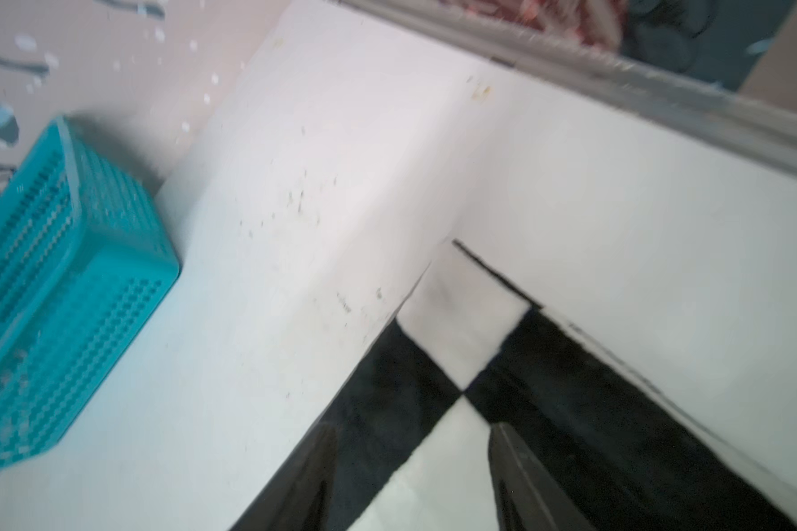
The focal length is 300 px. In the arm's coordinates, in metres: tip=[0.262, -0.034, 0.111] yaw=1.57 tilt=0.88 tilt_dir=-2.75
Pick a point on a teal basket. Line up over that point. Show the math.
Teal basket: at (77, 262)
Going straight down, the gripper lands at: (482, 409)
Gap right in the picture ~ -0.326 m
Gap up in the picture ~ 0.105 m
Picture right, in the arm's axes = (cos(yaw), sin(yaw)) = (cos(1.57), sin(1.57)) = (0.001, 1.000)
Picture up, in the arm's axes = (-sin(yaw), cos(yaw)) = (-1.000, 0.001)
Move = gap right * picture right + gap up * picture up = -0.326 * (0.001, 1.000) + 0.105 * (-1.000, 0.001) = (-0.105, -0.326) m
New position = tip + move = (0.262, -0.034) + (-0.105, -0.326) = (0.157, -0.360) m
Length of the move = sqrt((-0.105)**2 + (-0.326)**2) = 0.342 m
Already lined up (within 0.02 m)? 0.342 >= 0.02, so no
